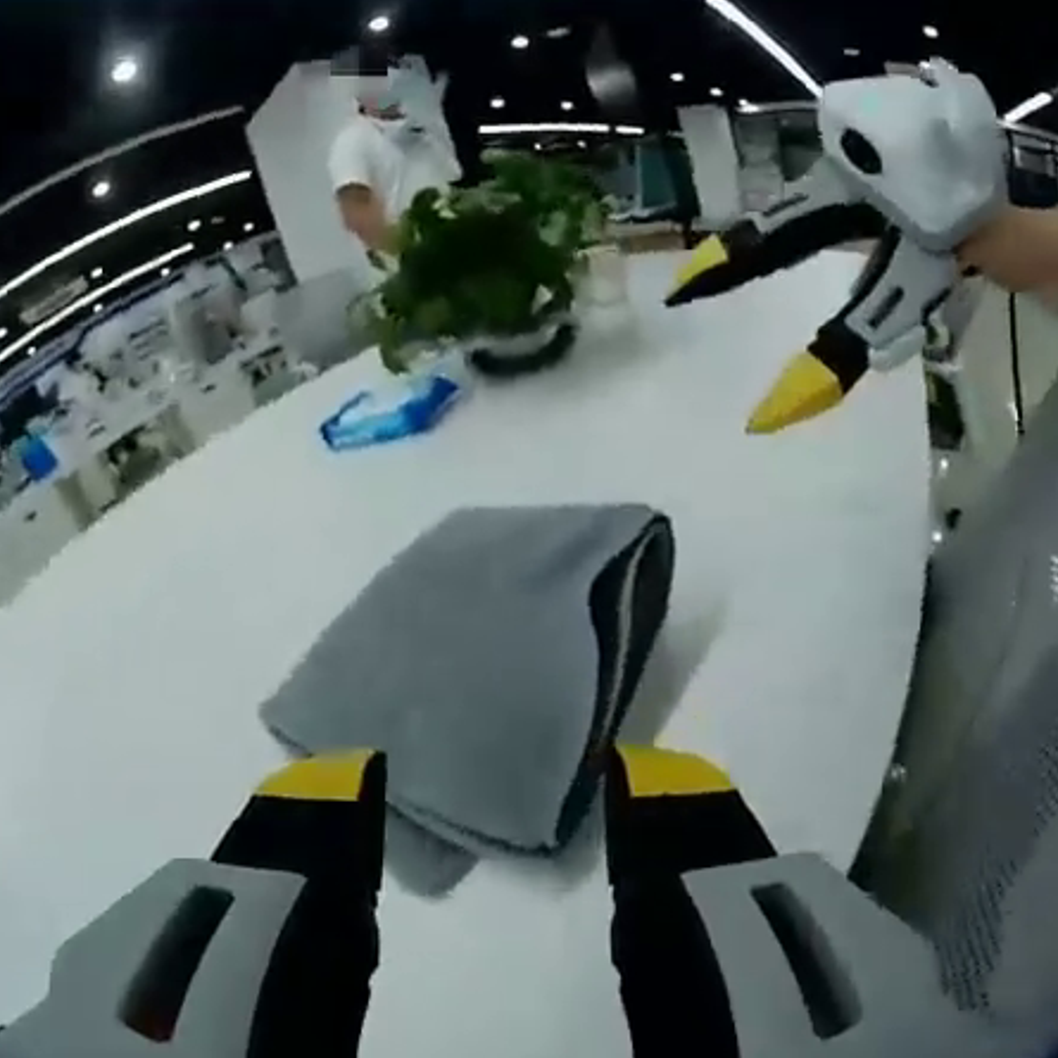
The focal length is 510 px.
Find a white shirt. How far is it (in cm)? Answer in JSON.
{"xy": [372, 160], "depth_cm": 129.6}
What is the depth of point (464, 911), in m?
0.17
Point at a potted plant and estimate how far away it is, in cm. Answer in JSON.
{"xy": [488, 257], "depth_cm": 56.0}
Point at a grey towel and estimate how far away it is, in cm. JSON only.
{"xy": [488, 659], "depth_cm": 23.6}
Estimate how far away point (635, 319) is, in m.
0.80
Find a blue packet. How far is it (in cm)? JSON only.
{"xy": [376, 417], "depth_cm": 61.9}
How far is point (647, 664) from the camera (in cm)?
25.2
